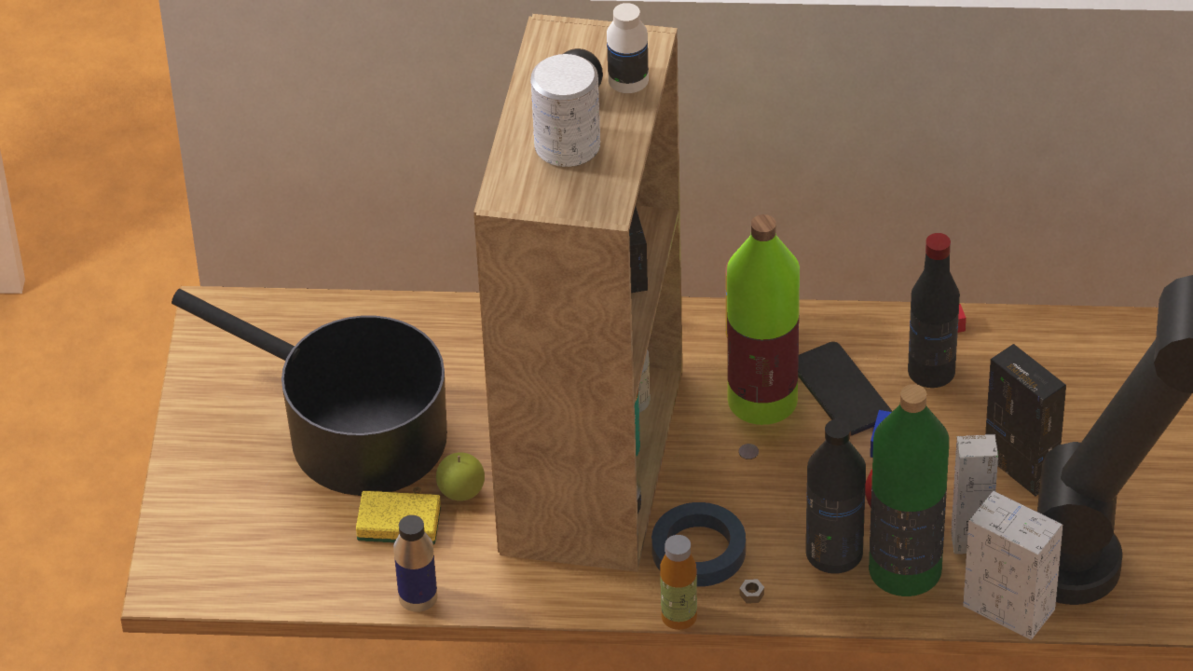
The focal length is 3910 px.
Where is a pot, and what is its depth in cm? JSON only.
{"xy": [354, 397], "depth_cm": 491.3}
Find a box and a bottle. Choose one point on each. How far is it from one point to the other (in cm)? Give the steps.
Box: at (1012, 565), depth: about 454.9 cm
Bottle: at (909, 497), depth: about 454.1 cm
Offset in the image plane: about 14.5 cm
Depth offset = 454.9 - 454.1 = 0.8 cm
Total distance = sqrt(offset in the image plane^2 + depth offset^2) = sqrt(14.5^2 + 0.8^2) = 14.5 cm
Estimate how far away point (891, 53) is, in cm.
490.7
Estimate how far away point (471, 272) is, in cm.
523.8
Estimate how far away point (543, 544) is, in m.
4.704
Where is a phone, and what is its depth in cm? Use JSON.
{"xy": [841, 387], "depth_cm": 489.7}
